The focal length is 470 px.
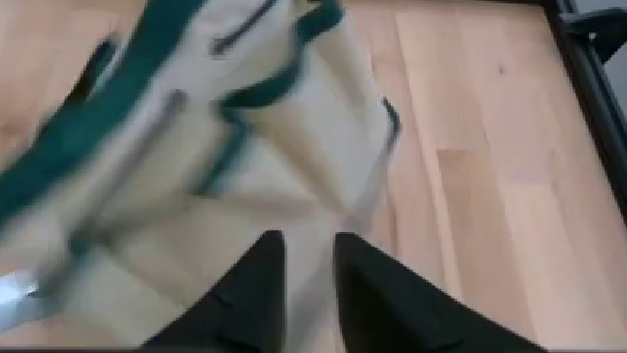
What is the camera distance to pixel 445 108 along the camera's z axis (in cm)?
42.8

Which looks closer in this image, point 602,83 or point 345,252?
point 345,252

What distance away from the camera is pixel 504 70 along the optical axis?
46.2 cm

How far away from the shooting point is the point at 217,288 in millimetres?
76

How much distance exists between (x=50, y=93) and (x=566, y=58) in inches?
18.59

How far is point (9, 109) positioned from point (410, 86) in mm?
338

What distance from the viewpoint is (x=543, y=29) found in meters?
0.499

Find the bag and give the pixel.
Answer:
[229,132]

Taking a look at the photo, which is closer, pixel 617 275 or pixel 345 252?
pixel 345 252

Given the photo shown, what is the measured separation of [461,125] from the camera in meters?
0.421

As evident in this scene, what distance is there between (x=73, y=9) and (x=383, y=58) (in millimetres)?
288

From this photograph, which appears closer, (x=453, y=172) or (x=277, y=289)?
(x=277, y=289)

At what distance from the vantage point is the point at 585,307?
35.7cm

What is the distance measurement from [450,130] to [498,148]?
0.043m

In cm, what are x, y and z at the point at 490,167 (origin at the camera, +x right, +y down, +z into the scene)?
(14.5, -0.7, 40.4)

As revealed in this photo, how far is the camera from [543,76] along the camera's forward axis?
46.7cm

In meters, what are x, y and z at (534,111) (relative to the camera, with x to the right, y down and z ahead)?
(0.198, -0.059, 0.443)

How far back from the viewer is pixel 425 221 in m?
0.369
